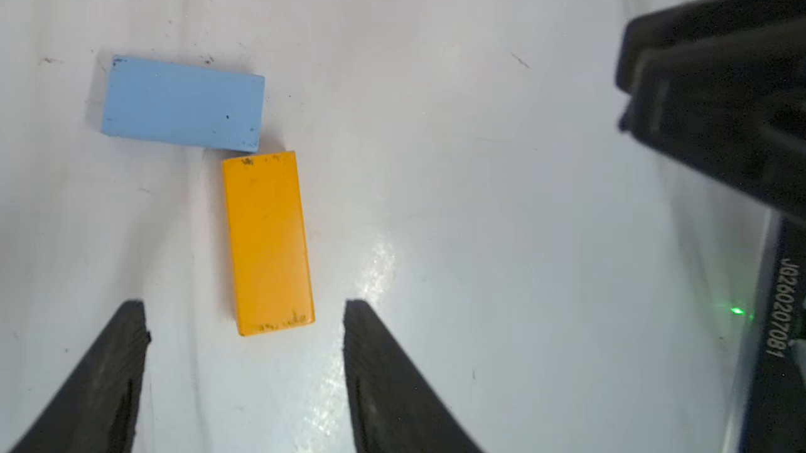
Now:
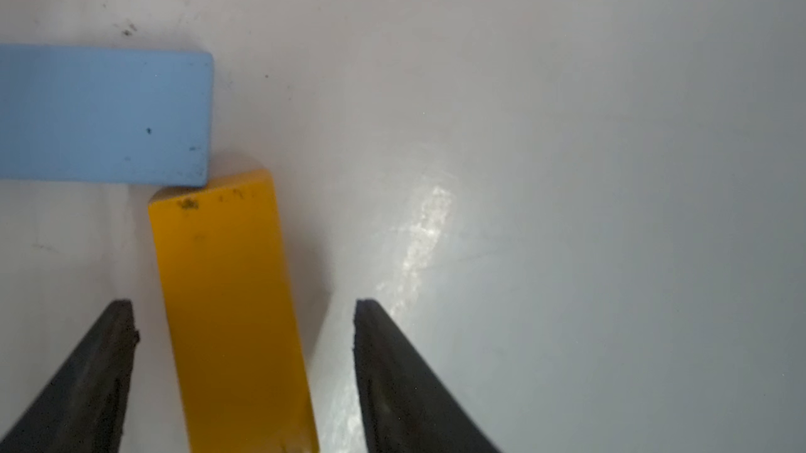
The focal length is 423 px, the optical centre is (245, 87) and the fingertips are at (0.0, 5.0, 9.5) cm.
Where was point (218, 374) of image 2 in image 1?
[259, 265]
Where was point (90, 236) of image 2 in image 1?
[174, 185]
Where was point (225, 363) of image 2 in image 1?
[263, 258]
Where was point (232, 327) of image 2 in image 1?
[269, 237]
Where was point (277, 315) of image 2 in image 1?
[295, 235]
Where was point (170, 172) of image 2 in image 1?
[238, 142]
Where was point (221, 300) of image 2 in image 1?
[264, 220]
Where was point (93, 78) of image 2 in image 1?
[195, 84]
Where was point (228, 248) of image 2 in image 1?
[269, 189]
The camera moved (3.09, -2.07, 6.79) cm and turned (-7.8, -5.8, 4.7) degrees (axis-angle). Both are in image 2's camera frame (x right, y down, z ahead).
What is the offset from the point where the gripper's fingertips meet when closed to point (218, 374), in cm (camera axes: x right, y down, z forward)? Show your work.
Same point in image 1: (259, 265)
Lens distortion: small
Corrected for the turn = (259, 265) rotated by (7.8, 5.8, -4.7) degrees = (312, 199)
Parallax in y = 199 - 374 = -175 px
Pixels from centre = 199 - 87 = 112 px
Depth = (focal length · move down - pixels from centre · move ahead) / parallax = (423 · (-2.07) - 112 · 6.79) / (-175) = (-875.61 - 760.48) / (-175) = -1636.09 / (-175) = 9.3 cm
Right of the camera ≈ -0.6 cm
Down from the camera ≈ 6.0 cm
Offset = (right, down, depth) - fingertips = (-0.6, 6.0, 9.3) - (0.0, 5.0, 9.5) = (-0.6, 1.0, -0.2) cm
If I closed now, would that point be between the fingertips? yes
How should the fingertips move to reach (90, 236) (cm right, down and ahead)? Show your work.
Same point in image 1: (174, 185)
Lens distortion: small
Corrected for the turn = (174, 185) rotated by (7.8, 5.8, -4.7) degrees = (224, 129)
Parallax in x = 224 - 90 = 134 px
Pixels from centre = 224 - 245 = -21 px
Depth = (focal length · move right - pixels from centre · move ahead) / parallax = (423 · 3.09 - (-21) · 6.79) / 134 = (1307.07 - (-142.59)) / 134 = 1449.66 / 134 = 10.8 cm
Right of the camera ≈ -4.0 cm
Down from the camera ≈ 3.6 cm
Offset = (right, down, depth) - fingertips = (-4.0, 3.6, 10.8) - (0.0, 5.0, 9.5) = (-4.0, -1.4, 1.3) cm
If I closed now, would that point be between the fingertips? no
